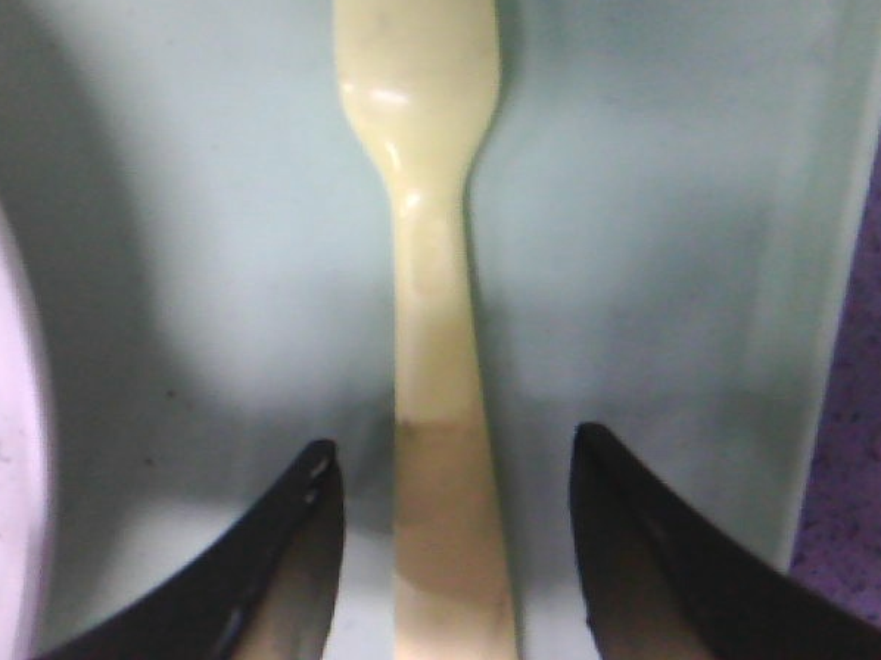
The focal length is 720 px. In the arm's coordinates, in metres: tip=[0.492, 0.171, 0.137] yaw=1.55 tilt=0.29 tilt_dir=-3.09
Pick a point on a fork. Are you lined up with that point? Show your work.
Fork: pixel (417, 59)
Spot straight below the gripper: (469, 472)
Gap right in the picture ≈ -0.006 m
Gap up in the picture ≈ 0.069 m
Picture right, in the arm's axes = (cos(yaw), sin(yaw)) = (cos(1.55), sin(1.55)) = (0.021, 1.000)
Picture up, in the arm's axes = (-sin(yaw), cos(yaw)) = (-1.000, 0.021)
Move = gap right × picture right + gap up × picture up = -0.006 × (0.021, 1.000) + 0.069 × (-1.000, 0.021) = (-0.069, -0.005) m
Target = tip + move = (0.492, 0.171) + (-0.069, -0.005) = (0.423, 0.166) m
Distance to move = √((-0.069)² + (-0.005)²) = 0.069 m
Lined up (within 0.02 m)? 0.069 ≥ 0.02, so no
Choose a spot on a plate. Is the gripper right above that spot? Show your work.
Plate: pixel (669, 184)
Spot straight below the gripper: (469, 472)
Gap right in the picture ≈ 0.036 m
Gap up in the picture ≈ 0.048 m
Picture right, in the arm's axes = (cos(yaw), sin(yaw)) = (cos(1.55), sin(1.55)) = (0.021, 1.000)
Picture up, in the arm's axes = (-sin(yaw), cos(yaw)) = (-1.000, 0.021)
Move = gap right × picture right + gap up × picture up = 0.036 × (0.021, 1.000) + 0.048 × (-1.000, 0.021) = (-0.047, 0.037) m
Target = tip + move = (0.492, 0.171) + (-0.047, 0.037) = (0.445, 0.208) m
Distance to move = √((-0.047)² + 0.037²) = 0.060 m
Lined up (within 0.02 m)? 0.060 ≥ 0.02, so no
